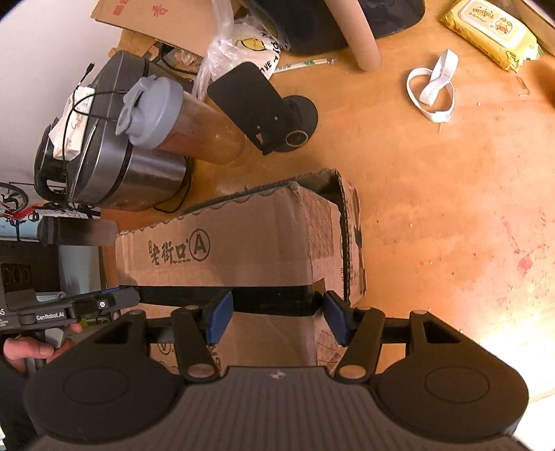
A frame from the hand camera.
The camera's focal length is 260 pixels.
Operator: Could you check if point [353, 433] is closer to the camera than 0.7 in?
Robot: no
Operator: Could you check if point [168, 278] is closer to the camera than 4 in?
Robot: no
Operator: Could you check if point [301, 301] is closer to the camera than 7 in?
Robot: yes
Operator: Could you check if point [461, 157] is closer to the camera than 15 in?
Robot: yes
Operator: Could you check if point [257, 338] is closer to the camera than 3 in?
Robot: no
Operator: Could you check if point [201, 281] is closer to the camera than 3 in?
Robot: no
